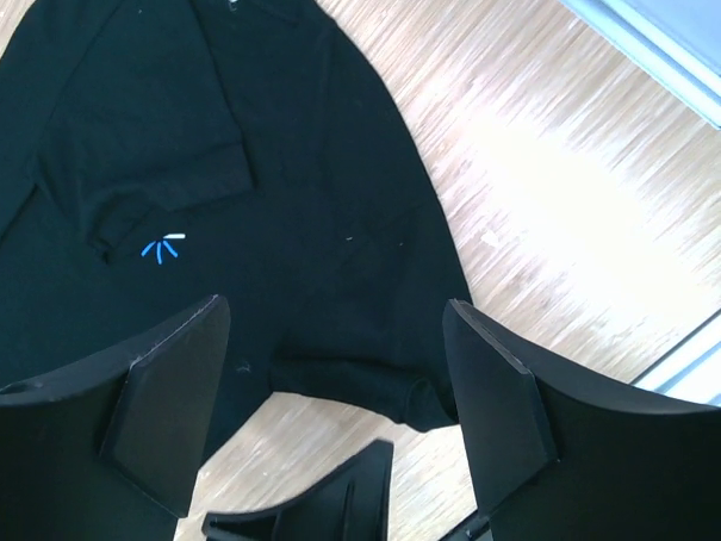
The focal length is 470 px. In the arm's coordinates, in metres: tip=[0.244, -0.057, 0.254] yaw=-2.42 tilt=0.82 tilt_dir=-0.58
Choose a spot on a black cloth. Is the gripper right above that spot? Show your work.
Black cloth: at (304, 149)
Going straight down, the gripper lands at: (419, 252)
Offset right in the image ~ -0.098 m
Offset up in the image ~ 0.086 m
Image right, in the arm's axes = (cos(yaw), sin(yaw)) = (cos(-2.42), sin(-2.42)) = (-0.751, -0.661)
Image up, in the arm's axes = (-sin(yaw), cos(yaw)) = (0.661, -0.751)
Move = offset right * image right + offset up * image up = -0.098 * (-0.751, -0.661) + 0.086 * (0.661, -0.751) = (0.130, 0.000) m
Goal = tip + move = (0.244, -0.057) + (0.130, 0.000) = (0.374, -0.057) m
Distance to move = sqrt(0.130**2 + 0.000**2) = 0.130 m
Lined up (within 0.02 m)? 0.130 >= 0.02, so no
